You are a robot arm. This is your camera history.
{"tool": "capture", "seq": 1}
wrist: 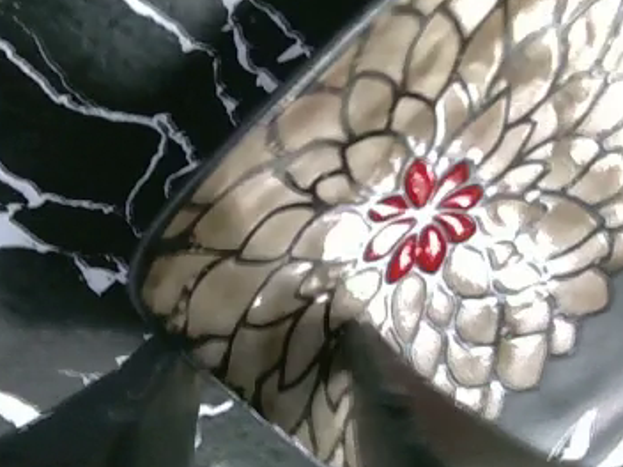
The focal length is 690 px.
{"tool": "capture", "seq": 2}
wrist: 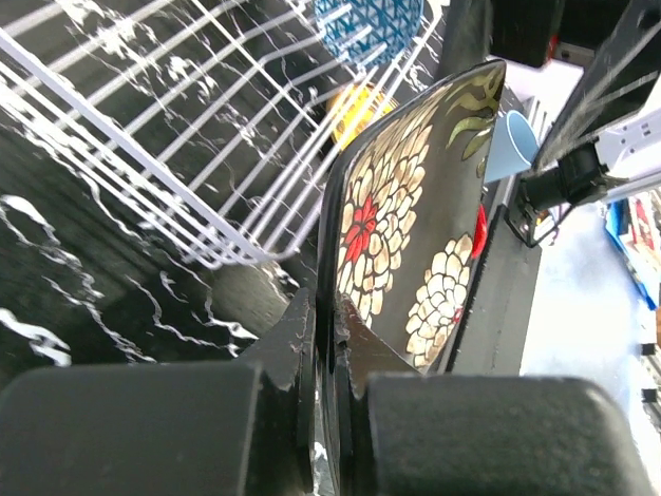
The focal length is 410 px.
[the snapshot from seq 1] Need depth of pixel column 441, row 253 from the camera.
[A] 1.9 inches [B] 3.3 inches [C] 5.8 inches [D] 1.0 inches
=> C
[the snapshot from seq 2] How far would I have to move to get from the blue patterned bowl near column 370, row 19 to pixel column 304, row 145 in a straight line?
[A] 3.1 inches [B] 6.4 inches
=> B
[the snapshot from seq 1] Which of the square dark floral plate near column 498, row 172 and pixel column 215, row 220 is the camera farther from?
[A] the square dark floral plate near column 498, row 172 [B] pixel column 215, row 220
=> A
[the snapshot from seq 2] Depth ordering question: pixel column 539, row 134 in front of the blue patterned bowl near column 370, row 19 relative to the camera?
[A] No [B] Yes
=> A
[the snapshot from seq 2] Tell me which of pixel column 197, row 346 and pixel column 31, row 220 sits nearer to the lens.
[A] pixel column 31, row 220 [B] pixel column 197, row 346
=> A
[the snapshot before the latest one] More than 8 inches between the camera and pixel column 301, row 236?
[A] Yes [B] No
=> B
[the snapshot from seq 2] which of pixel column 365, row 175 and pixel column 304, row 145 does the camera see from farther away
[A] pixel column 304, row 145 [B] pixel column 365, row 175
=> A
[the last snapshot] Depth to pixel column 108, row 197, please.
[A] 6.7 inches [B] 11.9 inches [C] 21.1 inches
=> B
